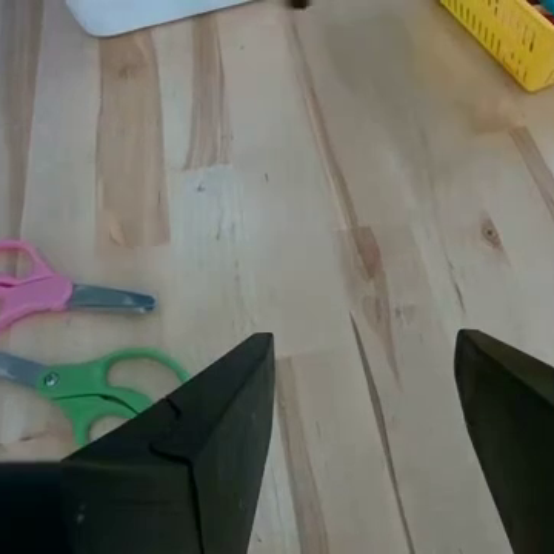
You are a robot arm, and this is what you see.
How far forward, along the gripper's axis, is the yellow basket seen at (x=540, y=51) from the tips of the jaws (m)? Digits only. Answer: 0.212
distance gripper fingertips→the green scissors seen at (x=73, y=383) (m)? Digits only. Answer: 0.188
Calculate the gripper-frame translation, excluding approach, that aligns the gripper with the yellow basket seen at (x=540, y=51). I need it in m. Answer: 0.109 to the right and 0.074 up
